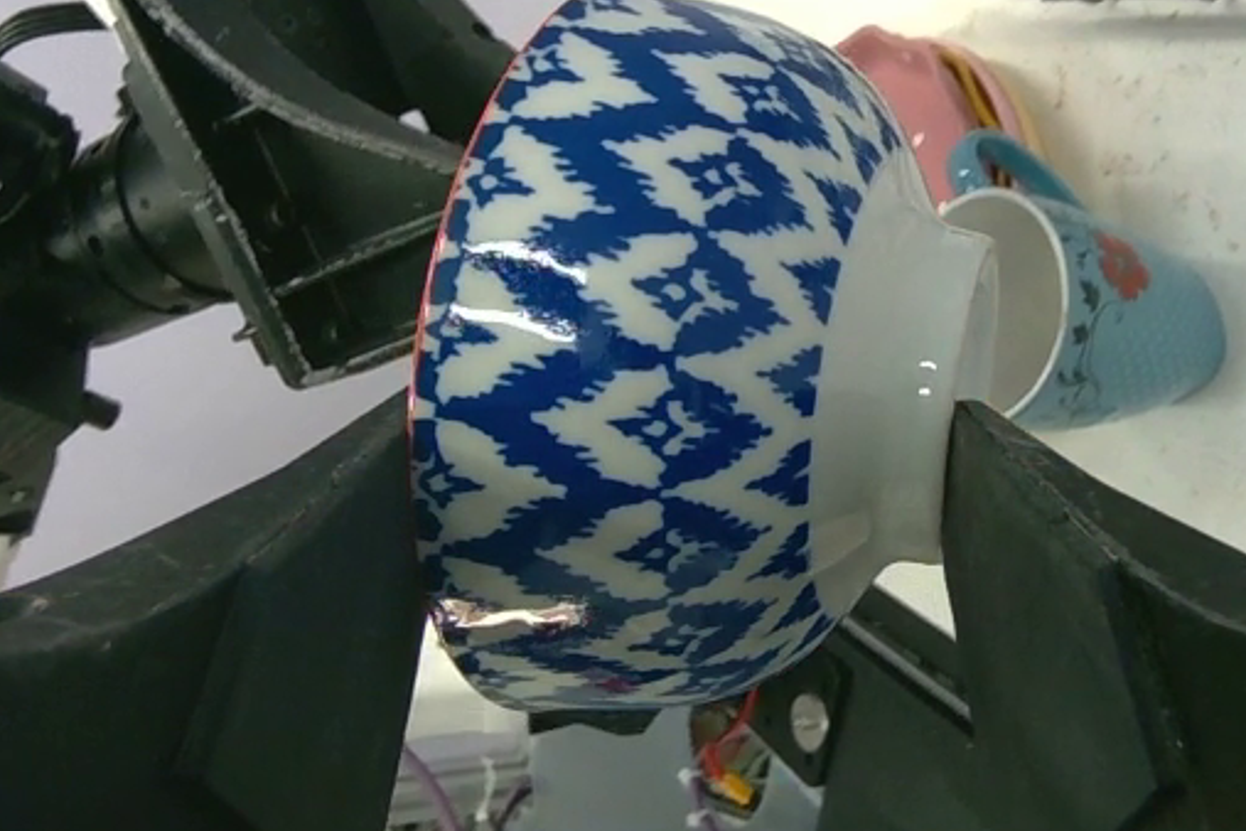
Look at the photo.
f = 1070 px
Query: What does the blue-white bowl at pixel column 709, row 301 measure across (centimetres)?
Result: 6.5 cm
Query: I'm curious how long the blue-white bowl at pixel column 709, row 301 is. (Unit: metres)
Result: 0.092 m
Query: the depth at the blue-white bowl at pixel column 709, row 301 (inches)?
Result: 4.7 in
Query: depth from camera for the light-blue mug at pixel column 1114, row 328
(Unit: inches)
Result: 13.6 in
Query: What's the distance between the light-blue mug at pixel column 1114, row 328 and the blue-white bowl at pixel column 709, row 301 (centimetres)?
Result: 26.1 cm
